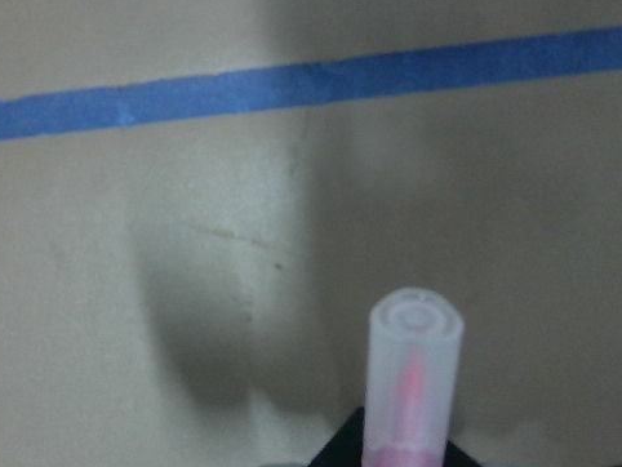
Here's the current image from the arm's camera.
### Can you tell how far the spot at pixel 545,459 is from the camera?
It's about 15.8 cm away.

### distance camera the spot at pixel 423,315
Depth: 14.5 cm.

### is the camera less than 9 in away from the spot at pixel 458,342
yes

